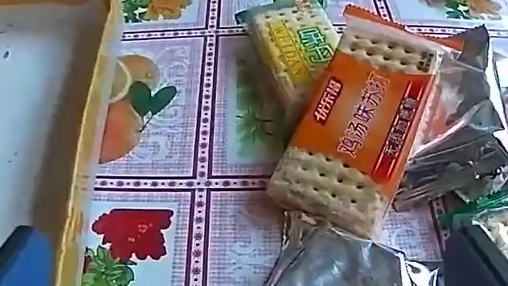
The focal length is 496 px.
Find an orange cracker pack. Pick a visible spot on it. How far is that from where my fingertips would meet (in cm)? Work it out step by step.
Where the fingertips would meet: at (245, 226), depth: about 13.1 cm
Orange cracker pack: at (356, 121), depth: about 23.6 cm
Ahead = object depth - fingertip depth = 23.6 - 13.1 = 10.5 cm
Right of the fingertips: about 5.4 cm
Down from the fingertips: about -2.3 cm
Distance = sqrt(ahead^2 + right^2 + down^2) = sqrt(10.5^2 + 5.4^2 + (-2.3)^2) = 12.0 cm
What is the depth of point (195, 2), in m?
0.358
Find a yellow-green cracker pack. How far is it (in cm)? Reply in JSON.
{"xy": [292, 49], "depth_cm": 29.1}
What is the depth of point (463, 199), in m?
0.236
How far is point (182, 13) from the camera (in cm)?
35.1
